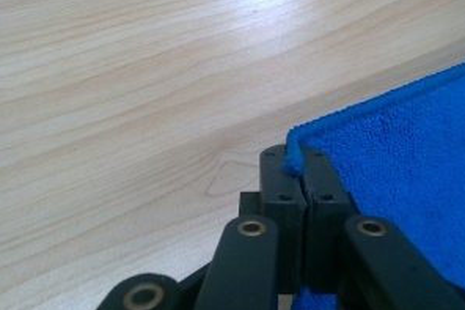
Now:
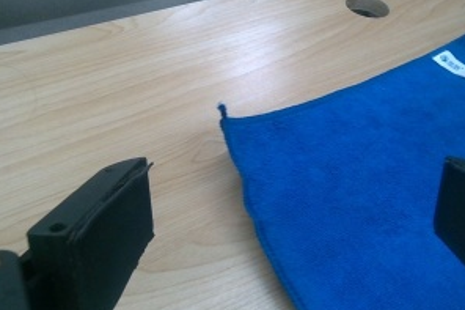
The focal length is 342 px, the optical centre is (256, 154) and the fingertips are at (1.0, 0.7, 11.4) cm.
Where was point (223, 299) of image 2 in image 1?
out of view
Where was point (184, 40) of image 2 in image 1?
out of view
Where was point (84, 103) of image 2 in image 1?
[54, 90]
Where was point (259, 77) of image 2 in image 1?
[299, 61]
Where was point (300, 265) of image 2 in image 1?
out of view
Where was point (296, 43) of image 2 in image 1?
[349, 8]
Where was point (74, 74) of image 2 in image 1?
[43, 43]
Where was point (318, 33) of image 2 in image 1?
out of view
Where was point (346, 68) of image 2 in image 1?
[417, 52]
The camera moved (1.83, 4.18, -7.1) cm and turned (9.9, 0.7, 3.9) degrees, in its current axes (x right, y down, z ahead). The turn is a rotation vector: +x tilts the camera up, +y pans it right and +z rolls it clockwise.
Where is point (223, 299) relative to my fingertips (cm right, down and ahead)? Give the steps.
Match in image 1: out of view, so can't triangulate
Estimated depth ≈ 16.9 cm
Right of the camera = (x − centre x) × depth / focal length = (223 − 256) × 16.9 / 342 = -1.6 cm
Down from the camera = (y − centre y) × depth / focal length = (299 − 154) × 16.9 / 342 = 7.2 cm
Offset = (right, down, depth) − fingertips = (-1.6, 7.2, 16.9) − (1.0, 0.7, 11.4) = (-2.6, 6.5, 5.5) cm
Between the fingers? no
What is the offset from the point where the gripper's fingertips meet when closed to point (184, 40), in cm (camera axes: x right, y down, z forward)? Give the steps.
Match in image 1: out of view, so can't triangulate
Estimated depth ≈ 30.7 cm
Right of the camera = (x − centre x) × depth / focal length = (184 − 256) × 30.7 / 342 = -6.5 cm
Down from the camera = (y − centre y) × depth / focal length = (40 − 154) × 30.7 / 342 = -10.2 cm
Offset = (right, down, depth) − fingertips = (-6.5, -10.2, 30.7) − (1.0, 0.7, 11.4) = (-7.5, -10.9, 19.3) cm
Between the fingers? no
